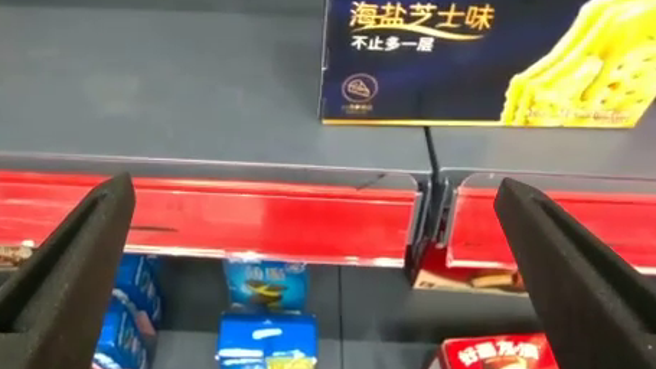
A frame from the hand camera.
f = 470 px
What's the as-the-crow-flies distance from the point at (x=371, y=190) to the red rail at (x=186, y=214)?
Approximately 93mm.

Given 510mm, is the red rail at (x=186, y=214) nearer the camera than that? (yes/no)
Yes.

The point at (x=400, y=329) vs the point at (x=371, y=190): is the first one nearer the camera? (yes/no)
No.

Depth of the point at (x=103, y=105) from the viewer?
Estimated at 252mm.

